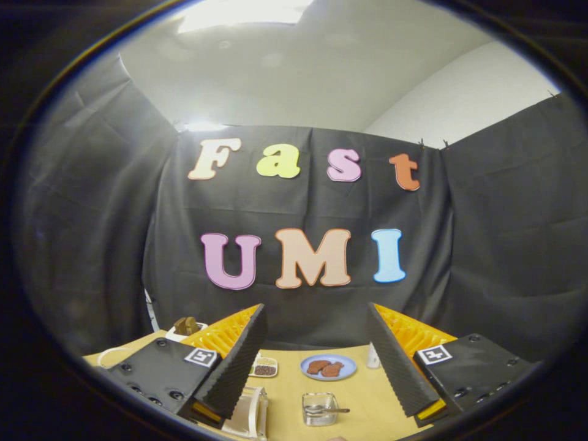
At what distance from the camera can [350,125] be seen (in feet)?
8.40

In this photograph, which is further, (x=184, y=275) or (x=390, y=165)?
(x=390, y=165)

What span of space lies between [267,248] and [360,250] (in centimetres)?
43.7

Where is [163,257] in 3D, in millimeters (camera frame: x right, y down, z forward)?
(-692, 208, 870)

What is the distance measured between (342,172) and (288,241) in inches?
19.86

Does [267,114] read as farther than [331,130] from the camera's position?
Yes

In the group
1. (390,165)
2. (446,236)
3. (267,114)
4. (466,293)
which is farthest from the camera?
(267,114)

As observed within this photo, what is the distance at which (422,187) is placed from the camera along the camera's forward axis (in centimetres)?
99.1

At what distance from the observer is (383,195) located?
0.98m

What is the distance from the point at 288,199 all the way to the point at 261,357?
2.729 feet

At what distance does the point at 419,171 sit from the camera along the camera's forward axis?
102.7 cm

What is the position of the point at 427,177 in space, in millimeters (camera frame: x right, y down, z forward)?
(798, -312, 1002)

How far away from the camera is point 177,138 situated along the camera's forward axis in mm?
1086

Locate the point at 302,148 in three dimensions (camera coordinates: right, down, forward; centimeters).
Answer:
(3.7, -46.8, 107.2)

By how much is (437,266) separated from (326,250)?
0.62m

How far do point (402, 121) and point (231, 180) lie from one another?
6.290ft

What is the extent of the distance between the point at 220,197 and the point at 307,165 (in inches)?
19.35

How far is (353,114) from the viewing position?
230.7 cm

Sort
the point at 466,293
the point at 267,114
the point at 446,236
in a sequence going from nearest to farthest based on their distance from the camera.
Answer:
the point at 466,293
the point at 446,236
the point at 267,114

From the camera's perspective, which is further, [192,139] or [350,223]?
[192,139]

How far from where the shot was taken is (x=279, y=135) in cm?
110.9

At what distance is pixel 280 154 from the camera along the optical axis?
106.1cm

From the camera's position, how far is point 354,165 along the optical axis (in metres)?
1.04
